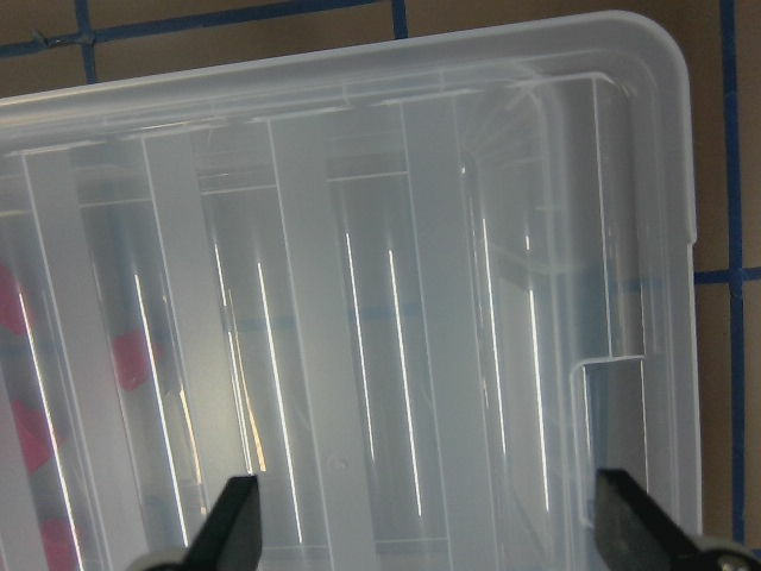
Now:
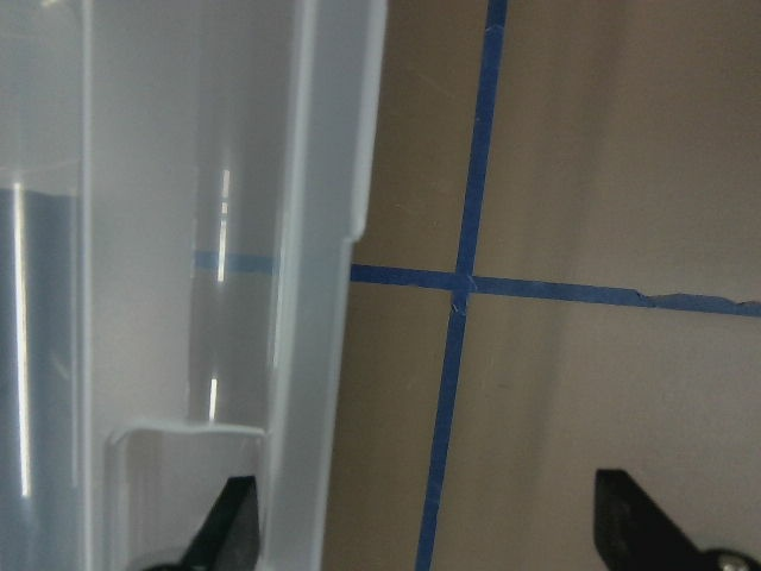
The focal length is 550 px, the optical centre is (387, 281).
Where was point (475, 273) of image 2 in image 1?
[744, 266]
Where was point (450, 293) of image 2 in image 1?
[727, 284]
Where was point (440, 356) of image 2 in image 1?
[728, 332]
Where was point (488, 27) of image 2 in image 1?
[727, 95]
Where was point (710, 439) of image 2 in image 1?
out of view
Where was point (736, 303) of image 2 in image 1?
out of view
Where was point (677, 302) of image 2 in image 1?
out of view
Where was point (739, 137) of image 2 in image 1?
out of view
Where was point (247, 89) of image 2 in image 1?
[566, 172]
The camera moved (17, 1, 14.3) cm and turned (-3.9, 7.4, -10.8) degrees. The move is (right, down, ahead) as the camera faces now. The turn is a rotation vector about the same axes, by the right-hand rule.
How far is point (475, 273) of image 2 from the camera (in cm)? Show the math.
Match in image 1: (744, 266)
Lens distortion: small
With the camera's turn undone = (744, 266) rotated by (3.9, -7.4, 10.8) degrees = (651, 287)
Parallax in x = 651 - 475 = 176 px
Pixels from centre = 651 - 387 = 264 px
Depth = (focal length * move right - pixels from centre * move ahead) / parallax = (550 * 17 - 264 * 14.3) / 176 = (9350 - 3775.2) / 176 = 5574.8 / 176 = 31.7 cm
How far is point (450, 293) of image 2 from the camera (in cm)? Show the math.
Match in image 1: (727, 284)
Lens distortion: small
With the camera's turn undone = (727, 284) rotated by (3.9, -7.4, 10.8) degrees = (633, 301)
Parallax in x = 633 - 450 = 183 px
Pixels from centre = 633 - 387 = 246 px
Depth = (focal length * move right - pixels from centre * move ahead) / parallax = (550 * 17 - 246 * 14.3) / 183 = (9350 - 3517.8) / 183 = 5832.2 / 183 = 31.9 cm
